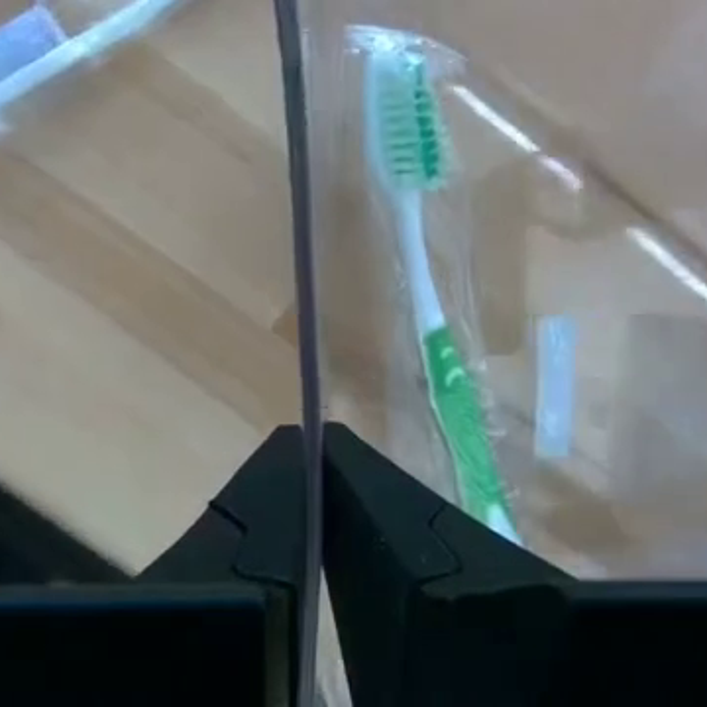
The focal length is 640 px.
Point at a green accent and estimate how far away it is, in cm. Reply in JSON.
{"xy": [411, 136], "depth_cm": 16.1}
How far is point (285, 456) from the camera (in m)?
0.09
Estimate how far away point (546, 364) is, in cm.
17.1
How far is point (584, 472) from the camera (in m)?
0.18
